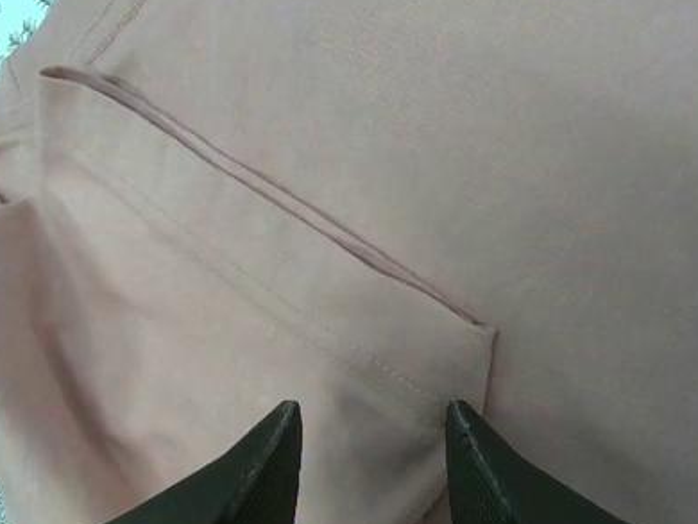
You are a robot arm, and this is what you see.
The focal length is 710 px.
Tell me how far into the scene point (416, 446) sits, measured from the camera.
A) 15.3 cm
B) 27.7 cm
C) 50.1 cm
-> A
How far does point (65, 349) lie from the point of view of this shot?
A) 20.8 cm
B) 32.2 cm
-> A
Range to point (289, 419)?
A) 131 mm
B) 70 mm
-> A
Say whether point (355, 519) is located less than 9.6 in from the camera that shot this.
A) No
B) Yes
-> B
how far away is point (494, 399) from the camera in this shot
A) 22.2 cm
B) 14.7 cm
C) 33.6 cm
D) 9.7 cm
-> B
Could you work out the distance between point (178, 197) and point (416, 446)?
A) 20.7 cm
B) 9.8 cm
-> B
